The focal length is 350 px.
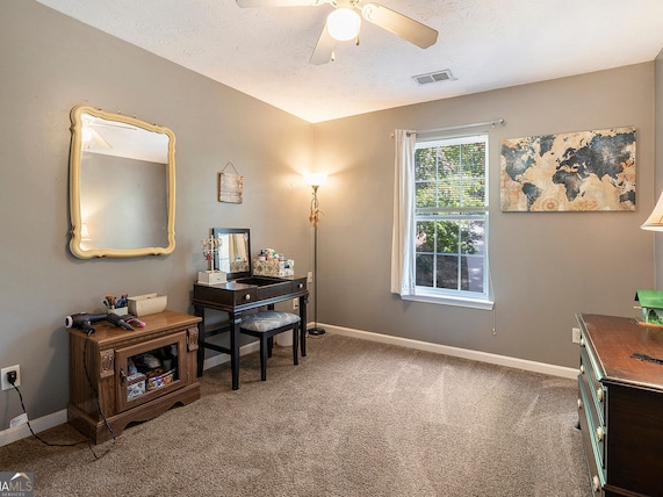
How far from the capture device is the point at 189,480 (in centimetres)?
169

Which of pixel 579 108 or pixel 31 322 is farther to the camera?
pixel 579 108

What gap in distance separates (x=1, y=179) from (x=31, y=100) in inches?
19.8

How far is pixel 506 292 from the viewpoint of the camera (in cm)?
319

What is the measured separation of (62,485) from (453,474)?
1894 millimetres

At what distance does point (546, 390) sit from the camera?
8.82 feet

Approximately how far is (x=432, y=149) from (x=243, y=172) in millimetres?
1964

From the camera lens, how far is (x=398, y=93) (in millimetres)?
3343

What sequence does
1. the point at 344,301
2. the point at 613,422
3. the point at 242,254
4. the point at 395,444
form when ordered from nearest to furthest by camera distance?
the point at 613,422 < the point at 395,444 < the point at 242,254 < the point at 344,301

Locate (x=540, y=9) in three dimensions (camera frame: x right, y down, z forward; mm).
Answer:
(1237, -1415, 2059)

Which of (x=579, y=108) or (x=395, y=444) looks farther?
(x=579, y=108)

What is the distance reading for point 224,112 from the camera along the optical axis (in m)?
3.18

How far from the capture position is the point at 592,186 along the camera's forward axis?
280 centimetres

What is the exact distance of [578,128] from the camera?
286cm

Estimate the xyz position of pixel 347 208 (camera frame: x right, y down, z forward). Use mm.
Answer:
(189, -472, 4078)

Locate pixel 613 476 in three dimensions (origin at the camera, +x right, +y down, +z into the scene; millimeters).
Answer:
(949, 767, 1170)

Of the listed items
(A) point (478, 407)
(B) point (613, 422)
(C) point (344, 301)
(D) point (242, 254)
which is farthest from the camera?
(C) point (344, 301)

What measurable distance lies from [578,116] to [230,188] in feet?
10.0

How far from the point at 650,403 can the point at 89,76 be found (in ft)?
10.8

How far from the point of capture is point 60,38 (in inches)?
84.3

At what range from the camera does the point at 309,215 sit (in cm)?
426

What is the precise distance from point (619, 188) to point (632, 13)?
1.22 meters
